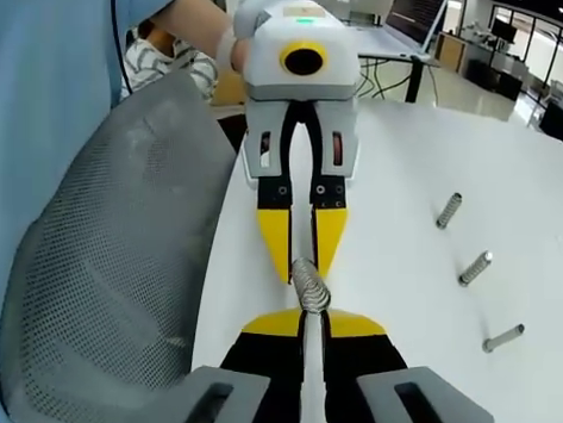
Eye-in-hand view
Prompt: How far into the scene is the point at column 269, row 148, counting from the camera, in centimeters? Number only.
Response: 16.7

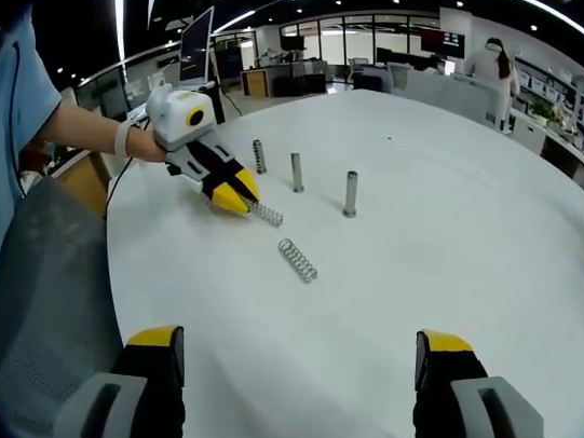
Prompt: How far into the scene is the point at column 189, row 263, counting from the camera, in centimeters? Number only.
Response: 24.4

